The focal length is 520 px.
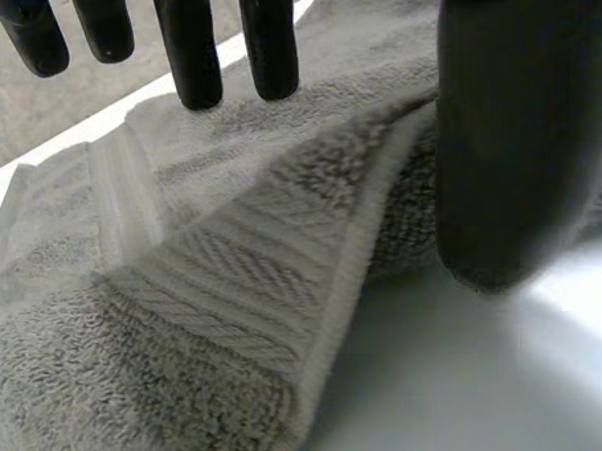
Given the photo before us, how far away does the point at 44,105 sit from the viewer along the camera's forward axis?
58.4 centimetres

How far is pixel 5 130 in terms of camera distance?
577 millimetres

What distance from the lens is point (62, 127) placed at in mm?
599

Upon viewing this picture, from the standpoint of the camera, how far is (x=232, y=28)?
0.63 meters

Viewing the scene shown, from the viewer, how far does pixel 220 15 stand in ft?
2.05

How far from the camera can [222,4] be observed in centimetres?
62.1

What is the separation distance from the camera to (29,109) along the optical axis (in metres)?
0.58

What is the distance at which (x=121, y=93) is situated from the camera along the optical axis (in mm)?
611

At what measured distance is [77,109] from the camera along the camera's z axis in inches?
23.57
